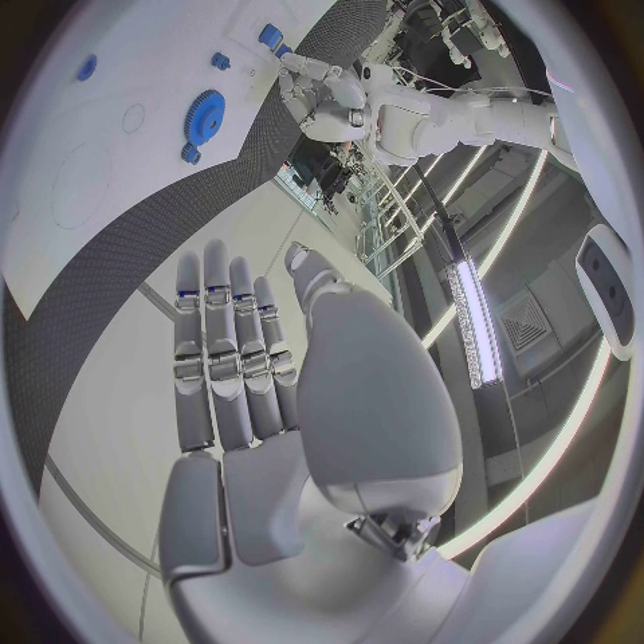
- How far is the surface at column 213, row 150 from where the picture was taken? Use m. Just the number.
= 0.219
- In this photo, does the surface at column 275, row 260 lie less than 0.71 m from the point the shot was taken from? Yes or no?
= No.
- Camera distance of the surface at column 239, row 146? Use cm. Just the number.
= 27.9
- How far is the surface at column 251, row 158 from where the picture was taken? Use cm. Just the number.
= 36.9
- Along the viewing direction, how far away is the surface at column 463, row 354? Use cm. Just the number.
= 203.3
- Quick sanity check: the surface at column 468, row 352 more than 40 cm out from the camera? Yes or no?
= Yes.
